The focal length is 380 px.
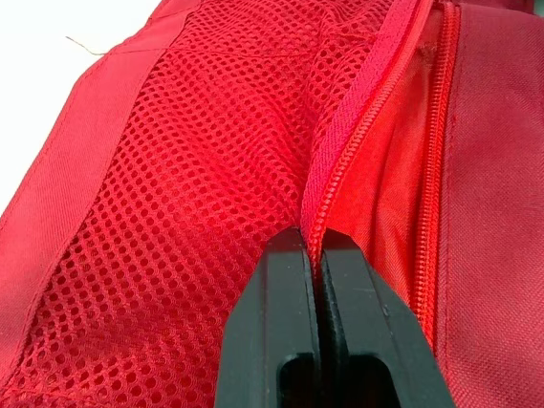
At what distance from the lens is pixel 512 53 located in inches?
5.26

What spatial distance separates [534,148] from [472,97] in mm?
26

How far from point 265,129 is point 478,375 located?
3.56 inches

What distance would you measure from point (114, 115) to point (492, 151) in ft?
0.444

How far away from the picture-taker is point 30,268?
0.388 ft

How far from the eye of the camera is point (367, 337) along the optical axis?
0.059 metres

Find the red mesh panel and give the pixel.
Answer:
(184, 163)

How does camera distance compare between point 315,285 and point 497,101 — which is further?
point 497,101

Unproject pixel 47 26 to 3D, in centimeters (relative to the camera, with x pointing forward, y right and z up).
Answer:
(20.8, -12.7, 10.0)

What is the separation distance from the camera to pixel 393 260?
101mm

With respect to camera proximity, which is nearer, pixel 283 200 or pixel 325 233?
pixel 325 233

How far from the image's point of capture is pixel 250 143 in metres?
0.125

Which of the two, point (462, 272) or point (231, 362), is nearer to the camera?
point (231, 362)

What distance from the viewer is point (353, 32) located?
0.129 m

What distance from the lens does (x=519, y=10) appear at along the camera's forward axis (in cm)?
14.8

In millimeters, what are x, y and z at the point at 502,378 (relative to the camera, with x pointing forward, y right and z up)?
(85, 52, -40)

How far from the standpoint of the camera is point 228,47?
0.492 ft

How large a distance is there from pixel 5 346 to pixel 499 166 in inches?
6.08
